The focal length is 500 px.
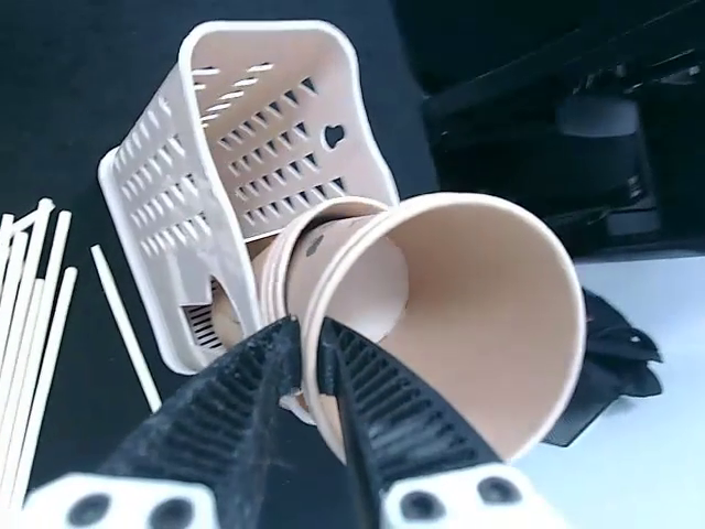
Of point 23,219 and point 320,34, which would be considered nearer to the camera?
point 320,34

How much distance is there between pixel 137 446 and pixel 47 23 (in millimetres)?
285

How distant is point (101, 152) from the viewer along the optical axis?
29.1 centimetres

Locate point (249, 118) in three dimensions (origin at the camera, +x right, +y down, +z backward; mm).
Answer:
(-51, -73, -264)

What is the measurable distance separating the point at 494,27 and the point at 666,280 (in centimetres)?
64.5

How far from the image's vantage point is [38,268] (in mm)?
268

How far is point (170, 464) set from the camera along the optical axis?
0.083m

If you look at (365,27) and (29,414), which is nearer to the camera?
(29,414)

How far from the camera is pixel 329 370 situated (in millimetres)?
121

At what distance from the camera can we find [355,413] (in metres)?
0.099

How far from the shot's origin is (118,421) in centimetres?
28.6

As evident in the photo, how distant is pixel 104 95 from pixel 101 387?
169mm

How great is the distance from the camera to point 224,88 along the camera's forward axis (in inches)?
8.92

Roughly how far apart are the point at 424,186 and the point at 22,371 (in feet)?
1.066

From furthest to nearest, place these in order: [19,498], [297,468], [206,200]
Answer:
[297,468]
[19,498]
[206,200]

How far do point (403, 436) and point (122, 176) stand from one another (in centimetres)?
22.4

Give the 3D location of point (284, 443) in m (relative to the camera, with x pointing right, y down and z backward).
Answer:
(-0.042, 0.127, -0.341)

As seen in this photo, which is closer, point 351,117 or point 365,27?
point 351,117

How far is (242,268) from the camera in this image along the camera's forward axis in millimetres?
170

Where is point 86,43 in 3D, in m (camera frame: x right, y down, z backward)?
(-0.151, -0.124, -0.291)

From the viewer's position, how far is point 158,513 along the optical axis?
7.3 cm

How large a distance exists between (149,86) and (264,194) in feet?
0.351

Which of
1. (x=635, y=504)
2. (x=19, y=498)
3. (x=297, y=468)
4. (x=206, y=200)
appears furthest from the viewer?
(x=635, y=504)
